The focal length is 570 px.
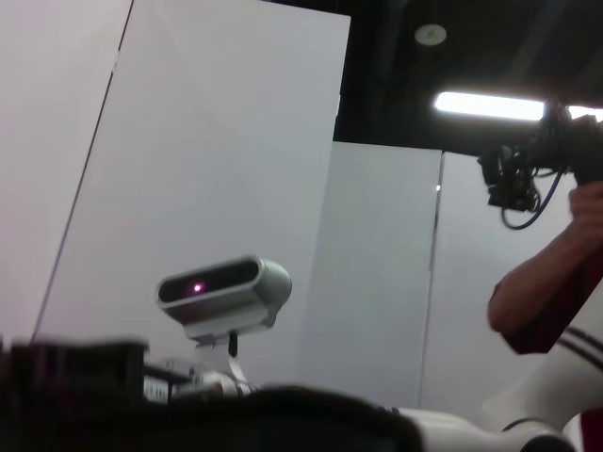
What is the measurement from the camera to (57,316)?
2.588 feet

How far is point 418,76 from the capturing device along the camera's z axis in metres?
3.516

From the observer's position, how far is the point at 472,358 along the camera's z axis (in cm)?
136.5

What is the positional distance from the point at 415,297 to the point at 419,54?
88.44 inches

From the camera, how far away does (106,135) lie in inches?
34.28

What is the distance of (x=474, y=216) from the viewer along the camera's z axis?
1.490 metres

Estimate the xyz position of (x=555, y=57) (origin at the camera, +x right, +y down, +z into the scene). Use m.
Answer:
(1.395, -0.920, 3.114)

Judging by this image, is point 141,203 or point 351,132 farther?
point 351,132

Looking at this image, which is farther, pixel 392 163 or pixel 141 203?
pixel 392 163

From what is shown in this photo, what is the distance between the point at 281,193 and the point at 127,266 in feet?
0.810

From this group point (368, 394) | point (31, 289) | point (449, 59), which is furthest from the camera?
point (449, 59)

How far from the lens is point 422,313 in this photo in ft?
4.596

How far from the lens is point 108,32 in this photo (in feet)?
2.918

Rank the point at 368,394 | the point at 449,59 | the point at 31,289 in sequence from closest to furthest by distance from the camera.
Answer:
the point at 31,289, the point at 368,394, the point at 449,59

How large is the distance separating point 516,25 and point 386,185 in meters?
1.894

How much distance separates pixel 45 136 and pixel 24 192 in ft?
0.272

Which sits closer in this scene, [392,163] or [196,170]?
[196,170]

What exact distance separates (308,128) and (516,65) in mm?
2738

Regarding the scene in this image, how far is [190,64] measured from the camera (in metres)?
0.921

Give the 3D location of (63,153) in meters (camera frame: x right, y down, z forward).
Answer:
(-0.321, -0.105, 0.801)

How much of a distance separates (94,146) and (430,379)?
3.002 ft

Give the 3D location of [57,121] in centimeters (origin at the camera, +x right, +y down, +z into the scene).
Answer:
(-32.1, -14.5, 78.2)

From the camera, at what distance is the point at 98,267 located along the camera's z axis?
81.3 centimetres
